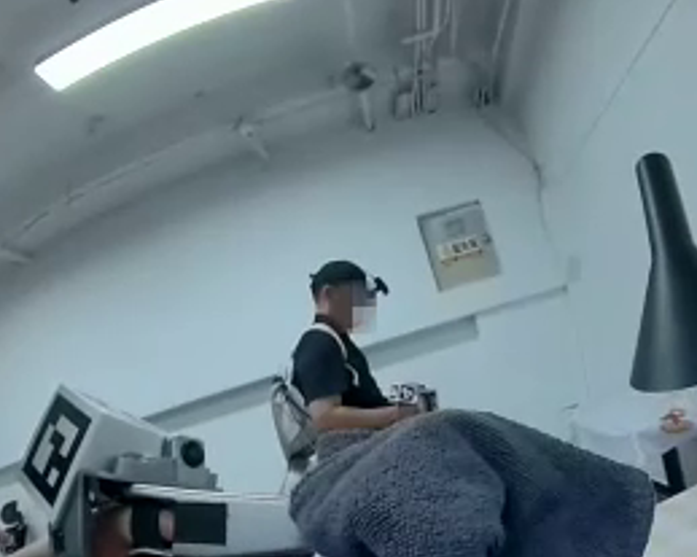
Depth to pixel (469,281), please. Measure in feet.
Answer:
roughly 8.7 ft
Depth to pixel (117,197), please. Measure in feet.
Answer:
roughly 10.2 ft
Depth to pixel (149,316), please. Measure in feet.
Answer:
roughly 9.8 ft
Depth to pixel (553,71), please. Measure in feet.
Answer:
roughly 6.9 ft
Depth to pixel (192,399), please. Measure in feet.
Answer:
roughly 9.2 ft
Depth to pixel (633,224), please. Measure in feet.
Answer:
roughly 5.6 ft
